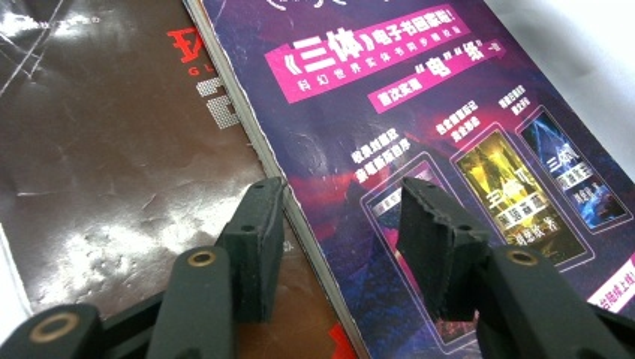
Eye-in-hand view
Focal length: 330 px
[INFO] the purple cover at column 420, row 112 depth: 14.5cm.
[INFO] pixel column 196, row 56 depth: 13.2cm.
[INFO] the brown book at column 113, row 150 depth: 10.7cm.
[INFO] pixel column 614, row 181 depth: 16.7cm.
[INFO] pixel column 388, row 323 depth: 10.8cm.
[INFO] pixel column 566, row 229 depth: 13.8cm.
